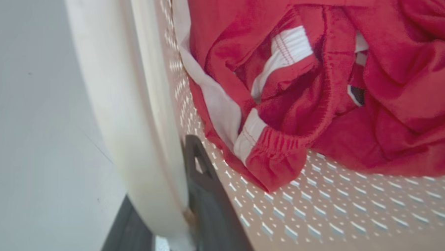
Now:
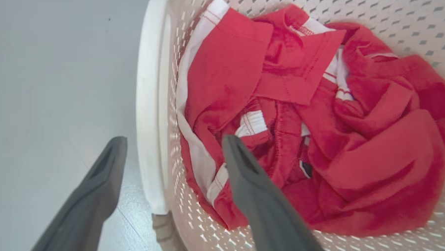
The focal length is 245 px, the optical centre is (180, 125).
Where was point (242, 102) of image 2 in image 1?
[274, 17]
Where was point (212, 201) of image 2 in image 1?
[242, 158]
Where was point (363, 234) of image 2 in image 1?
[439, 173]
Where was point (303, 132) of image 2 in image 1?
[357, 47]
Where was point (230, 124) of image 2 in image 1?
[257, 52]
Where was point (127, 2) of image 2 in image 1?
out of view
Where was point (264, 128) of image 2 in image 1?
[308, 52]
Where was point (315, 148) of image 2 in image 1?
[375, 67]
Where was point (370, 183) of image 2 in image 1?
out of view
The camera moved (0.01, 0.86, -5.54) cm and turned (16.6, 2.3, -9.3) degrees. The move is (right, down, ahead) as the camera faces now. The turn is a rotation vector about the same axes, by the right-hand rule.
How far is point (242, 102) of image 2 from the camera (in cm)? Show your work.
In image 1: (274, 17)
Lens distortion: small
Without the rotation = (274, 17) rotated by (-16.6, -2.3, 9.3) degrees = (266, 109)
Disparity in x = 266 - 242 = 24 px
Pixels from centre = 266 - 180 = 86 px
Depth = (focal length · move right - pixels from centre · move ahead) / disparity = (245 · 0.01 - 86 · (-5.54)) / 24 = (2.45 - (-476.44)) / 24 = 478.89 / 24 = 20.0 cm
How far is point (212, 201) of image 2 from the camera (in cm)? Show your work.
In image 1: (242, 158)
Lens distortion: small
Without the rotation = (242, 158) rotated by (-16.6, -2.3, 9.3) degrees = (224, 245)
Disparity in y = 245 - 201 = 44 px
Pixels from centre = 245 - 125 = 120 px
Depth = (focal length · move down - pixels from centre · move ahead) / disparity = (245 · 0.86 - 120 · (-5.54)) / 44 = (210.7 - (-664.8)) / 44 = 875.5 / 44 = 19.9 cm
